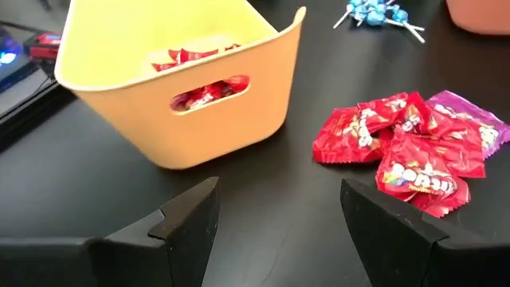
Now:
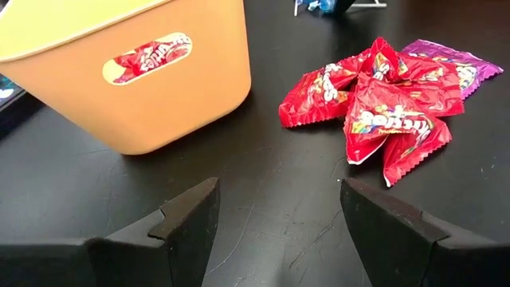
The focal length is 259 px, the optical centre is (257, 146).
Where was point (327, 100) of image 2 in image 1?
[361, 145]
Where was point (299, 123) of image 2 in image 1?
[331, 161]
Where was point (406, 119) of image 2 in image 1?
[433, 178]
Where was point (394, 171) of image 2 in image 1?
hidden
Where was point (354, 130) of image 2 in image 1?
[385, 180]
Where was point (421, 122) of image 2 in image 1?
[447, 183]
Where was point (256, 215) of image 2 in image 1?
[288, 246]
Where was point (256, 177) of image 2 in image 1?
[288, 208]
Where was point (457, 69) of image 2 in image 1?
[480, 130]
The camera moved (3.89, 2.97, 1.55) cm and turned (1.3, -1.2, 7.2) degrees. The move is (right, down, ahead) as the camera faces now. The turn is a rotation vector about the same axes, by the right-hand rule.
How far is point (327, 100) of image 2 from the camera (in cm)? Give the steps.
Same point in image 1: (361, 145)
Lens distortion: small
Corrected for the turn = (361, 145) rotated by (-1.3, 1.2, -7.2) degrees = (367, 137)
Shift in x = 367 - 327 = 40 px
Pixels from centre = 367 - 257 = 110 px
Depth = (focal length * move right - pixels from centre * move ahead) / shift = (259 * 3.89 - 110 * 1.55) / 40 = (1007.51 - 170.5) / 40 = 837.01 / 40 = 20.9 cm
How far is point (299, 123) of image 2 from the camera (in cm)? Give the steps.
Same point in image 1: (331, 161)
Lens distortion: small
Corrected for the turn = (331, 161) rotated by (-1.3, 1.2, -7.2) degrees = (339, 157)
Shift in x = 339 - 299 = 40 px
Pixels from centre = 339 - 257 = 82 px
Depth = (focal length * move right - pixels from centre * move ahead) / shift = (259 * 3.89 - 82 * 1.55) / 40 = (1007.51 - 127.1) / 40 = 880.41 / 40 = 22.0 cm
